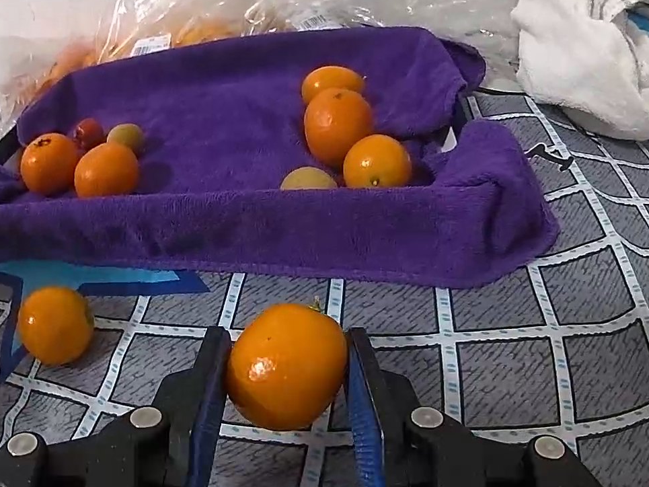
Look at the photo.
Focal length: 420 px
point-to-point distance the purple towel at pixel column 219, row 111–the orange at pixel column 286, row 363:
228 millimeters.
the orange at pixel column 286, row 363 span across:
29 millimeters.
the orange at pixel column 286, row 363 camera distance:
98 millimeters.
